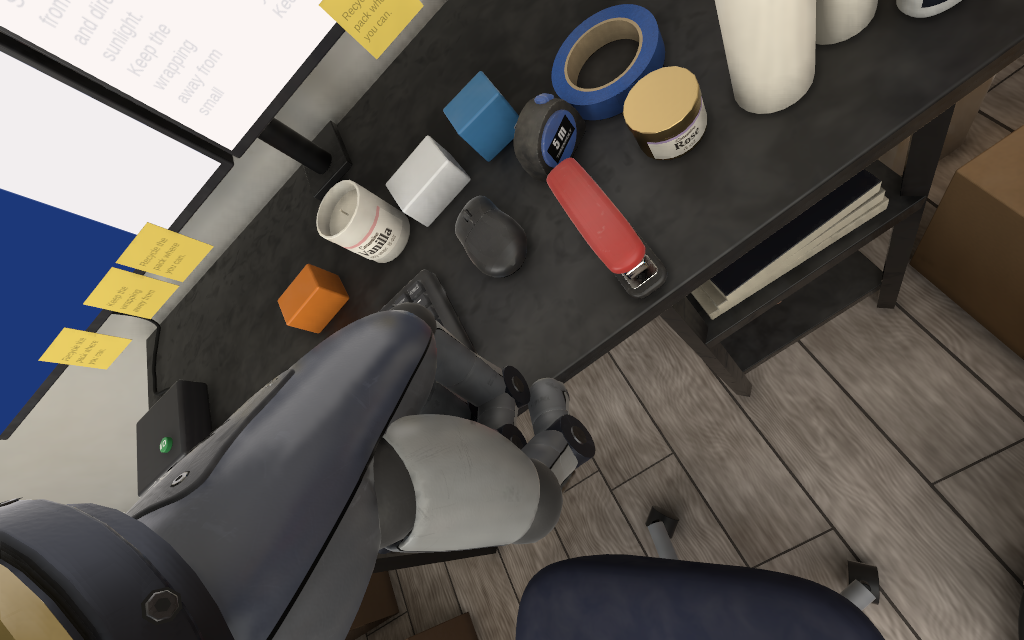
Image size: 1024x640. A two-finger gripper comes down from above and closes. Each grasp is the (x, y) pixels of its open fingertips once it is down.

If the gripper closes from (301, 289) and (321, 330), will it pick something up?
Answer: Yes

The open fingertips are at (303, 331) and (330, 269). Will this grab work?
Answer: Yes

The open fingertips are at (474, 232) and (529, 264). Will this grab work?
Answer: No

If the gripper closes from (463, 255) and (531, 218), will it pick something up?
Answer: Yes

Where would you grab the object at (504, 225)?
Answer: [[471, 269], [518, 210]]

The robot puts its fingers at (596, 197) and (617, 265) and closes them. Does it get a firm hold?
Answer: No

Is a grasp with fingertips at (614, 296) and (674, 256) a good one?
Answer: No

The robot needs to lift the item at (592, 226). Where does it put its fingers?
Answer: [[574, 240], [625, 198]]

